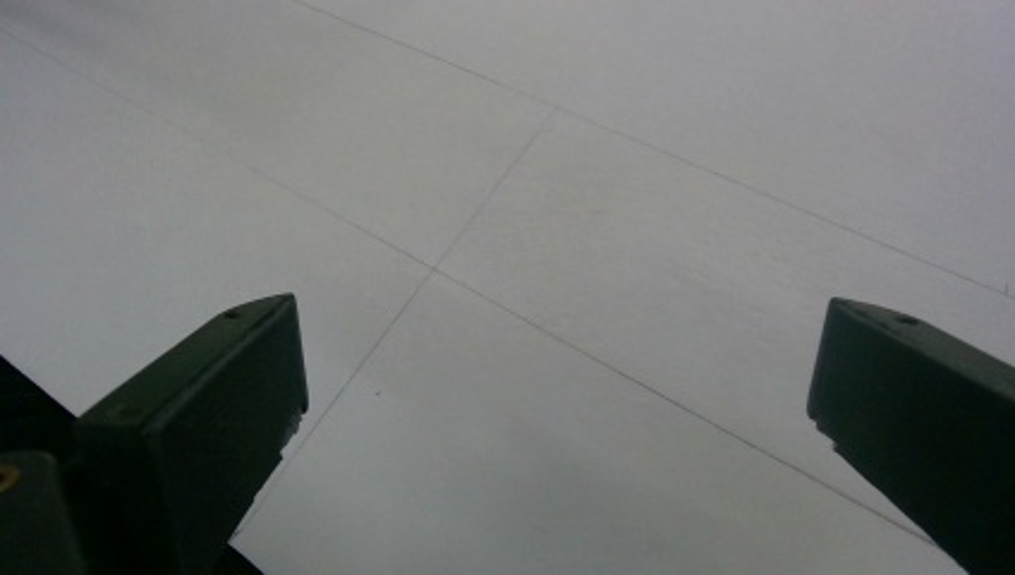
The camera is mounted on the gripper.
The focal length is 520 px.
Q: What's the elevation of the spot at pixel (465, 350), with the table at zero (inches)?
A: 0.0 in
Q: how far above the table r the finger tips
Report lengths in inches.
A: 2.7 in
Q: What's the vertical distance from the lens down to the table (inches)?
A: 6.8 in
